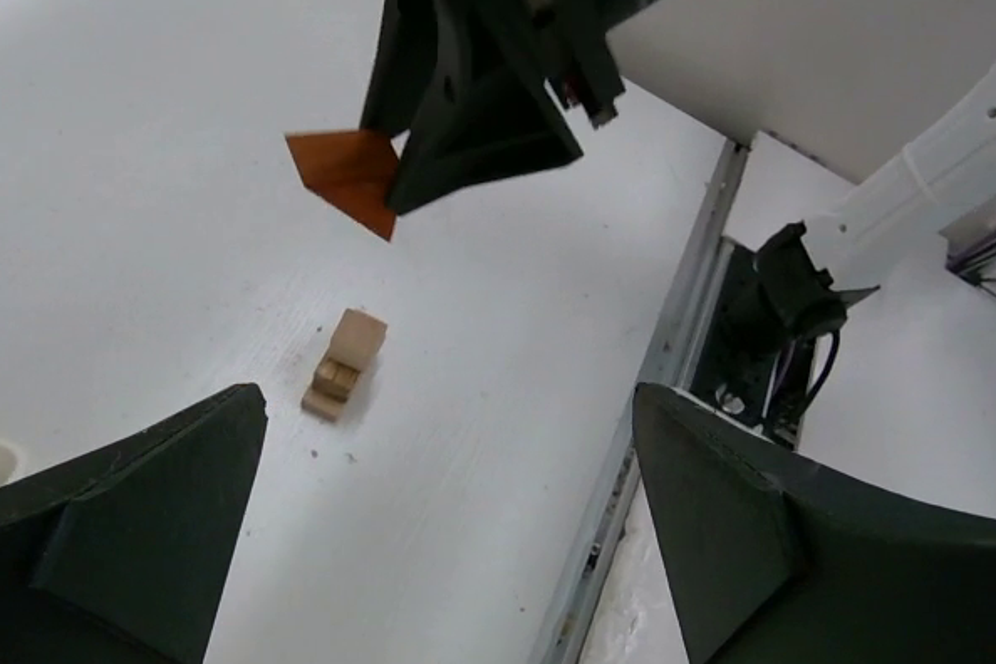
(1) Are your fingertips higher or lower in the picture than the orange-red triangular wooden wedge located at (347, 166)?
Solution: Lower
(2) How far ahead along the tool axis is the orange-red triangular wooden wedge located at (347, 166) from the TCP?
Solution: 13.3 centimeters
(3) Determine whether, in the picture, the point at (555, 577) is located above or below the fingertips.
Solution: Below
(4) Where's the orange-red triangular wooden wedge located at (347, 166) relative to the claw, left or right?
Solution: Left
